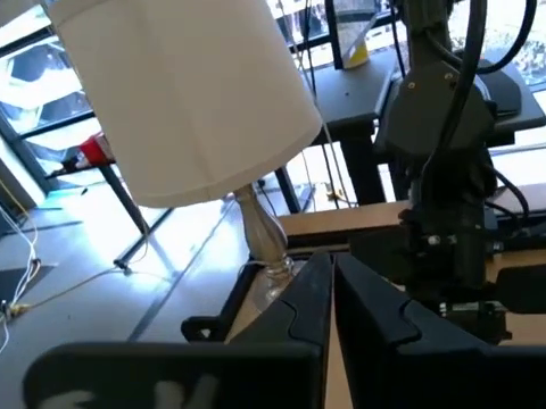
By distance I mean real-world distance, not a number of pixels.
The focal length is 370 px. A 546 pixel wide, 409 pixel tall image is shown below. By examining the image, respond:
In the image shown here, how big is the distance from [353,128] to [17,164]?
4786 mm

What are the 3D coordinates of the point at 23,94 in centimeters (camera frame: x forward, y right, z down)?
(398.1, -258.8, -114.0)

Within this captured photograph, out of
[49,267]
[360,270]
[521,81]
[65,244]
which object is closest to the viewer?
[360,270]

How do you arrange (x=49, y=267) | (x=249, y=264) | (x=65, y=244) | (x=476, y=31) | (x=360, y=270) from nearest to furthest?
(x=360, y=270), (x=476, y=31), (x=249, y=264), (x=49, y=267), (x=65, y=244)

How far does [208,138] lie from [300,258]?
40.4 cm

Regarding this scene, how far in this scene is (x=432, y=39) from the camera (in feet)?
0.89

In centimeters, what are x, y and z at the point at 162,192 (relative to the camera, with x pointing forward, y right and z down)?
(39.7, -11.6, -1.2)

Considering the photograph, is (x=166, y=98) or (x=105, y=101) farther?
(x=105, y=101)

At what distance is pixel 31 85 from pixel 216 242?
2706 mm

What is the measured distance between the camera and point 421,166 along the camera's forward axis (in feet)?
0.78

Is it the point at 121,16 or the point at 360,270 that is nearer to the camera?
the point at 360,270

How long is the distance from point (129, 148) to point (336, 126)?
57.0 cm

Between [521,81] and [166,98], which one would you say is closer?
[166,98]

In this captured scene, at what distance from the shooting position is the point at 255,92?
369 millimetres

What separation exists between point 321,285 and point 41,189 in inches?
221.16

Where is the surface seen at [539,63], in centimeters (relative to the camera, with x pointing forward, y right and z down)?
(225.6, 172.2, -91.5)

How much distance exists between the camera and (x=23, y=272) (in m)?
3.68

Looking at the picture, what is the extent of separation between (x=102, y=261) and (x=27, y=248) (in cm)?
144.1

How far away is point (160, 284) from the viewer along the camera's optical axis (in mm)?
2696

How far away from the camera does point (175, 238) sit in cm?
323.5

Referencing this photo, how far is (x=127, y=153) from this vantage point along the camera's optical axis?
0.40 meters

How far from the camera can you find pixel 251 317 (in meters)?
0.63

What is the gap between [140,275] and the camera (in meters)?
2.91
